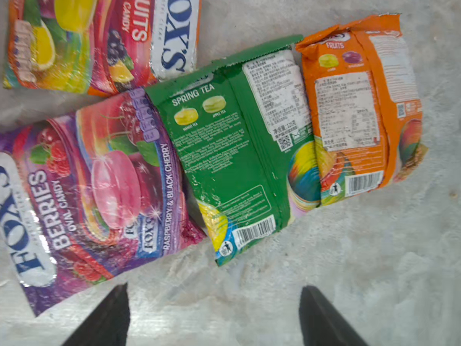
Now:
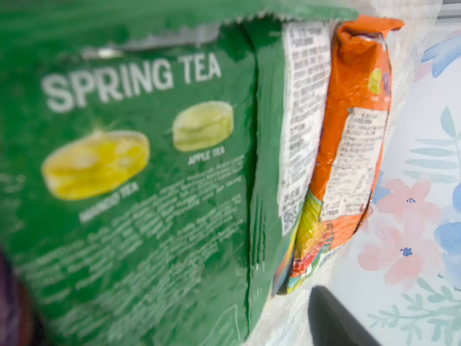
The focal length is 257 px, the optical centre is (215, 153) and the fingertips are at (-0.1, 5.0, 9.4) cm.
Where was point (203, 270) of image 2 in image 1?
[232, 159]
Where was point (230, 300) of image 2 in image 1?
[256, 181]
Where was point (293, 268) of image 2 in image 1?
[321, 185]
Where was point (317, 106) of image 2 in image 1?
[280, 86]
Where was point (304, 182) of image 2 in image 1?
[288, 123]
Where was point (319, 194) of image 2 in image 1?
[317, 133]
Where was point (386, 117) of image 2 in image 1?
[364, 75]
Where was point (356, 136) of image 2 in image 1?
[326, 93]
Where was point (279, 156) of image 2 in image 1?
[259, 111]
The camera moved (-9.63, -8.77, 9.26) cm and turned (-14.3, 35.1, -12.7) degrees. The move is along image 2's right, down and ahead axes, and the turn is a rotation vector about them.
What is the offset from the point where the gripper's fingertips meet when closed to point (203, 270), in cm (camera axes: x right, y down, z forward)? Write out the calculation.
Same point in image 1: (232, 159)
Lens distortion: small
With the camera's turn undone = (232, 159) rotated by (14.3, -35.1, 12.7) degrees = (63, 71)
Shift in y = 71 − 270 = -199 px
Pixels from centre = 71 − 153 = -82 px
Depth = (focal length × move down − pixels from centre × move ahead) / shift = (257 × (-8.77) − (-82) × 9.26) / (-199) = (-2253.89 − (-759.32)) / (-199) = -1494.57 / (-199) = 7.5 cm
Right of the camera ≈ -0.3 cm
Down from the camera ≈ 3.2 cm
Offset = (right, down, depth) − fingertips = (-0.3, 3.2, 7.5) − (-0.1, 5.0, 9.4) = (-0.2, -1.8, -1.9) cm
Between the fingers? no
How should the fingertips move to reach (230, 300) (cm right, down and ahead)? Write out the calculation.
Same point in image 1: (256, 181)
Lens distortion: small
With the camera's turn undone = (256, 181) rotated by (14.3, -35.1, 12.7) degrees = (89, 104)
Shift in y = 104 − 300 = -196 px
Pixels from centre = 104 − 153 = -49 px
Depth = (focal length × move down − pixels from centre × move ahead) / shift = (257 × (-8.77) − (-49) × 9.26) / (-196) = (-2253.89 − (-453.74)) / (-196) = -1800.15 / (-196) = 9.2 cm
Right of the camera ≈ 0.6 cm
Down from the camera ≈ 4.9 cm
Offset = (right, down, depth) − fingertips = (0.6, 4.9, 9.2) − (-0.1, 5.0, 9.4) = (0.7, -0.1, -0.2) cm
Between the fingers? yes
